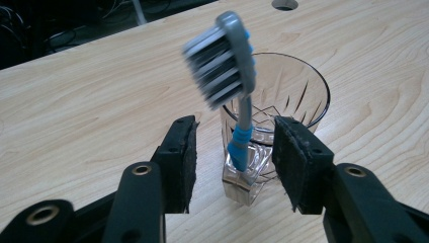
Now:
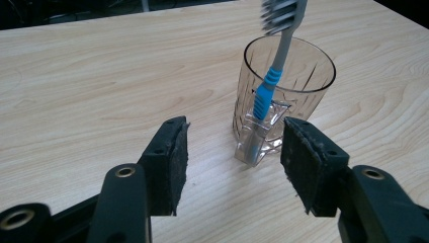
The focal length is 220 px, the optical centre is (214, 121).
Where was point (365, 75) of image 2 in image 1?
[374, 67]
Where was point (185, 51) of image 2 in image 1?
[170, 69]
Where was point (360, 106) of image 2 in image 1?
[370, 107]
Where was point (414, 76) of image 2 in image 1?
out of view
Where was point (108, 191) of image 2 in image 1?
on the gripper
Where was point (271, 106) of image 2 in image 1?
[255, 149]
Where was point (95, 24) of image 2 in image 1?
[75, 53]
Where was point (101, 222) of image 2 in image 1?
on the gripper
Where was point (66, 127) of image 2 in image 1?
[50, 177]
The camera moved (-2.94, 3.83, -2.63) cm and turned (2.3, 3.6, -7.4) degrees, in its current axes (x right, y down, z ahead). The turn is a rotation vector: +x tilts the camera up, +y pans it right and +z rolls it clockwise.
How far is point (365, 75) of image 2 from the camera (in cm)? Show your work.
In image 1: (374, 67)
Lens distortion: small
Corrected for the turn = (374, 67) rotated by (-2.3, -3.6, 7.4) degrees = (357, 97)
Disparity in y = 97 − 75 = 22 px
Pixels from centre = 97 − 121 = -24 px
Depth = (focal length × move down − pixels from centre × move ahead) / disparity = (220 × 3.83 − (-24) × (-2.63)) / 22 = (842.6 − 63.12) / 22 = 779.48 / 22 = 35.4 cm
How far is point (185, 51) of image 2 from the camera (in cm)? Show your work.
In image 1: (170, 69)
Lens distortion: small
Corrected for the turn = (170, 69) rotated by (-2.3, -3.6, 7.4) degrees = (163, 71)
Disparity in x = 163 − 185 = -22 px
Pixels from centre = 163 − 214 = -51 px
Depth = (focal length × move right − pixels from centre × move ahead) / disparity = (220 × (-2.94) − (-51) × (-2.63)) / (-22) = (-646.8 − 134.13) / (-22) = -780.93 / (-22) = 35.5 cm
